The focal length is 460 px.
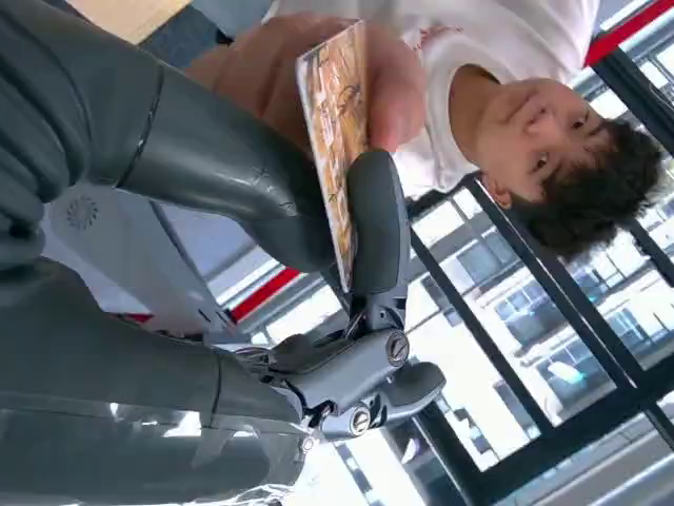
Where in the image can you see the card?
(335, 148)

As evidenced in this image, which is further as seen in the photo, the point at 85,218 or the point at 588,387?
the point at 588,387

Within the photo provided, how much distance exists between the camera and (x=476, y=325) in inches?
136.65

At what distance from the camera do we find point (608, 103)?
3.45m

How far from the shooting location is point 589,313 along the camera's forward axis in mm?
3287

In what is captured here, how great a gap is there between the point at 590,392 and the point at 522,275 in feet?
3.24

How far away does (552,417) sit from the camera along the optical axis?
129.24 inches

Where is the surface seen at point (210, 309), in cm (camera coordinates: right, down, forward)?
(-32.8, 14.7, 120.3)

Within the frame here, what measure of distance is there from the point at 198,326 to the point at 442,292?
2.71 metres

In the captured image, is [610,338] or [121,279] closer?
[121,279]

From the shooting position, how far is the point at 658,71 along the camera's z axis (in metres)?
3.39

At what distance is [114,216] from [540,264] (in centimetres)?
302.8

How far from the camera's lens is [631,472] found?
10.280 ft

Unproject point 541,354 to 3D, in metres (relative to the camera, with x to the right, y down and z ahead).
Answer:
(1.551, 0.770, 3.348)

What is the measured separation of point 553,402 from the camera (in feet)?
10.83

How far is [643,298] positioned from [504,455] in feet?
5.13

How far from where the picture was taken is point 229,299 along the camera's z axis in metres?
3.64
